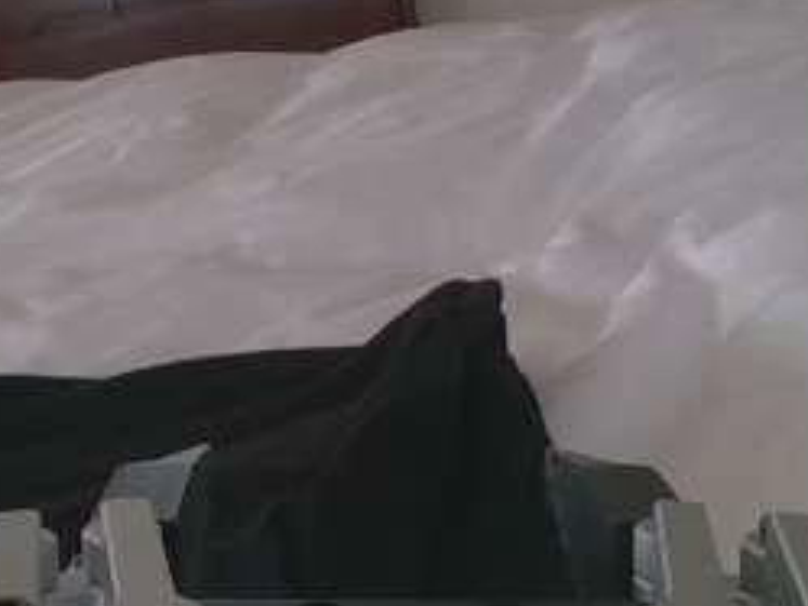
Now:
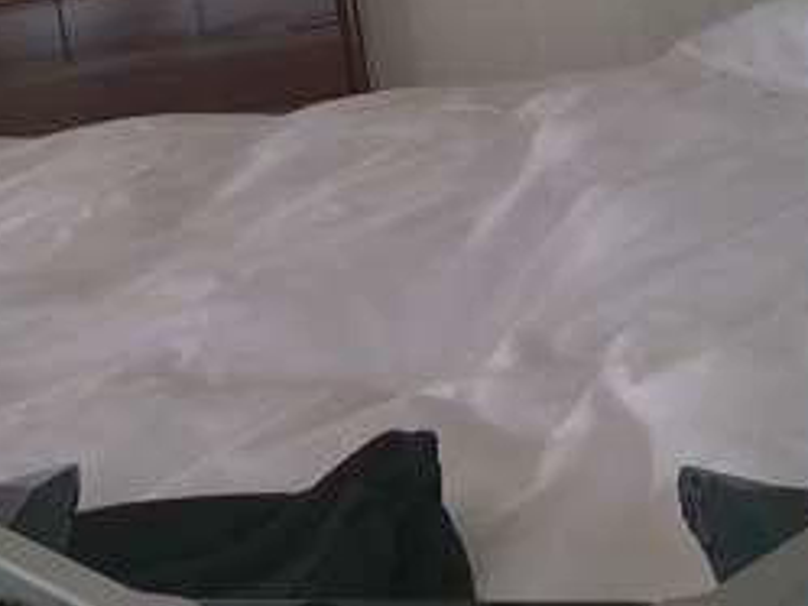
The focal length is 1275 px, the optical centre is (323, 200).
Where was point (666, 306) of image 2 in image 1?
[728, 185]
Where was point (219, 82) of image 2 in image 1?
[268, 34]
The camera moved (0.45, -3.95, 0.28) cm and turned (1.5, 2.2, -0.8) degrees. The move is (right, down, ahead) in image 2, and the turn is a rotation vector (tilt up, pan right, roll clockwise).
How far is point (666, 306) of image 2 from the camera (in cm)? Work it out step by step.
Match in image 1: (728, 185)
Lens distortion: small
Without the rotation = (728, 185) rotated by (-1.5, -2.2, 0.8) degrees = (675, 224)
Disparity in y = 224 - 306 = -82 px
Pixels from centre = 224 - 200 = 24 px
Depth = (focal length × move down - pixels from centre × move ahead) / disparity = (1275 × (-3.95) - 24 × 0.28) / (-82) = (-5036.25 - 6.72) / (-82) = -5042.97 / (-82) = 61.5 cm
